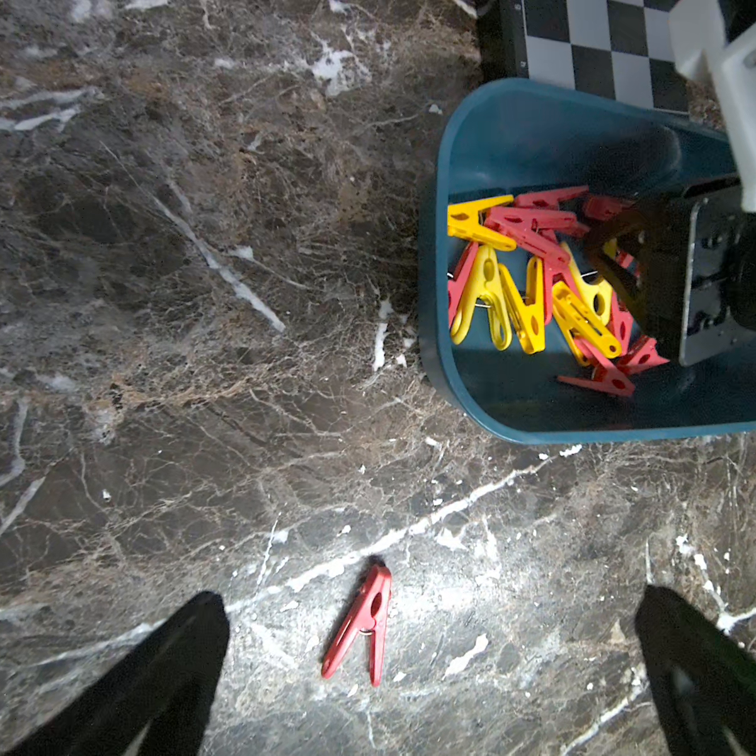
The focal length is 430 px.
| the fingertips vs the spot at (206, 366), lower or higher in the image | Lower |
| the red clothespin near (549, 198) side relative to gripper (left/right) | Right |
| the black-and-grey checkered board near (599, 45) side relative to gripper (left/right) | Right |
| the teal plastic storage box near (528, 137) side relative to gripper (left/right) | Right |
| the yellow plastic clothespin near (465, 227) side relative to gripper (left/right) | Right |
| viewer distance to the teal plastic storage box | 24.2 centimetres |
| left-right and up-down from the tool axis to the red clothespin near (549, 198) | 7.8 centimetres right / 5.6 centimetres up |
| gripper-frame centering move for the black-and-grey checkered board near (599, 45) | 11.0 centimetres right / 13.7 centimetres up |
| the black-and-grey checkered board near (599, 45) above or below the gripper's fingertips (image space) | Above |
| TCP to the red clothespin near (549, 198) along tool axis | 22.5 centimetres |
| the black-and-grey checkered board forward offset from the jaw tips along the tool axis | 26.5 centimetres |
